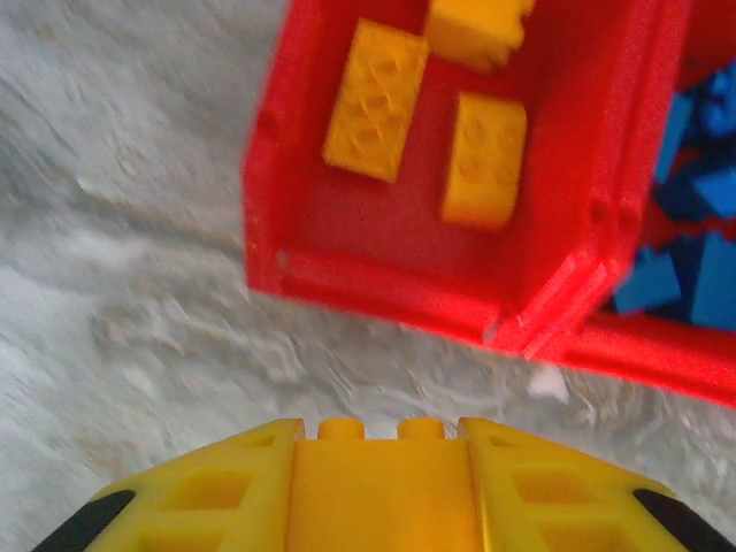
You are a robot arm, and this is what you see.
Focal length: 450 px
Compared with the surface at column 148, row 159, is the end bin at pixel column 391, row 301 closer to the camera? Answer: Yes.
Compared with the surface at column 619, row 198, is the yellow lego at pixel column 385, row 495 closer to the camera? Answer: Yes.
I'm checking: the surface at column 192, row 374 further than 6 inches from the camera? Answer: Yes.
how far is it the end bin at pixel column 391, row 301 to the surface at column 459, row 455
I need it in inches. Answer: I'd say 4.5 inches.
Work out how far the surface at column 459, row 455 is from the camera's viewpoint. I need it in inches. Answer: The surface at column 459, row 455 sits about 2.9 inches away.
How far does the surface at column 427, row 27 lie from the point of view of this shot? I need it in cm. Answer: The depth is 20.3 centimeters.
